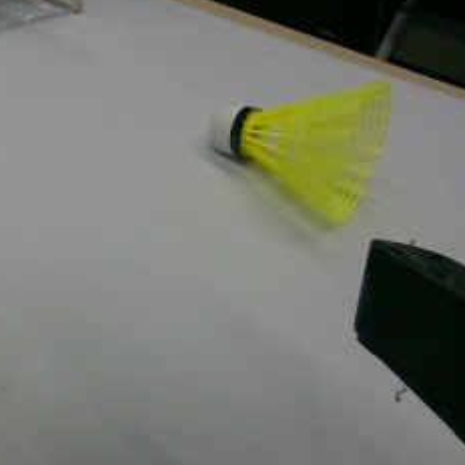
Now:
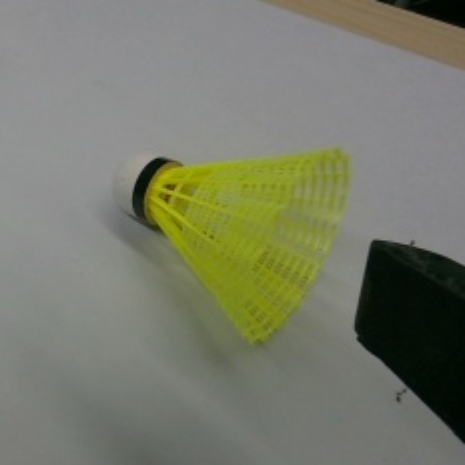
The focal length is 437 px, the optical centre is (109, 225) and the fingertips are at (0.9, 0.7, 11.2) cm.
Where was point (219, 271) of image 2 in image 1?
[303, 176]
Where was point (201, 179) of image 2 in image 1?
[281, 118]
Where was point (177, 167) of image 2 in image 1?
[259, 113]
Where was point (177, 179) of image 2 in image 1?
[263, 121]
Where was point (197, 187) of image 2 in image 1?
[278, 124]
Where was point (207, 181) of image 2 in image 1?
[285, 119]
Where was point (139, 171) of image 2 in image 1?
[233, 117]
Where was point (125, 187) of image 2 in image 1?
[223, 129]
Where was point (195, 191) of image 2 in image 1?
[277, 127]
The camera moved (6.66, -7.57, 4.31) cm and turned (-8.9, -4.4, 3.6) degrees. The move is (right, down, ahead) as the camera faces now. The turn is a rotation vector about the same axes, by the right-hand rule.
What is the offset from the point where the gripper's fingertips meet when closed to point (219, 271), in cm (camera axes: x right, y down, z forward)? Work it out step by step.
Match in image 1: (303, 176)
Lens distortion: small
Corrected for the turn = (303, 176) rotated by (8.9, 4.4, -3.6) degrees = (346, 88)
Shift in y = 88 − 271 = -183 px
Pixels from centre = 88 − 225 = -137 px
Depth = (focal length × move down − pixels from centre × move ahead) / shift = (437 × (-7.57) − (-137) × 4.31) / (-183) = (-3308.09 − (-590.47)) / (-183) = -2717.62 / (-183) = 14.9 cm
Right of the camera = (x − centre x) × depth / focal length = (219 − 109) × 14.9 / 437 = 3.8 cm
Down from the camera = (y − centre y) × depth / focal length = (271 − 225) × 14.9 / 437 = 1.6 cm
From the fingertips = (right, down, depth) − fingertips = (3.8, 1.6, 14.9) − (0.9, 0.7, 11.2) = (2.9, 0.9, 3.7) cm
Between the fingers? no
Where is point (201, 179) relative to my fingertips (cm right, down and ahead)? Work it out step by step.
Match in image 1: (281, 118)
Lens distortion: small
Corrected for the turn = (281, 118) rotated by (8.9, 4.4, -3.6) degrees = (322, 24)
Shift in y = 24 − 179 = -155 px
Pixels from centre = 24 − 225 = -201 px
Depth = (focal length × move down − pixels from centre × move ahead) / shift = (437 × (-7.57) − (-201) × 4.31) / (-155) = (-3308.09 − (-866.31)) / (-155) = -2441.78 / (-155) = 15.8 cm
Right of the camera = (x − centre x) × depth / focal length = (201 − 109) × 15.8 / 437 = 3.3 cm
Down from the camera = (y − centre y) × depth / focal length = (179 − 225) × 15.8 / 437 = -1.7 cm
From the fingertips = (right, down, depth) − fingertips = (3.3, -1.7, 15.8) − (0.9, 0.7, 11.2) = (2.4, -2.4, 4.6) cm
Between the fingers? no
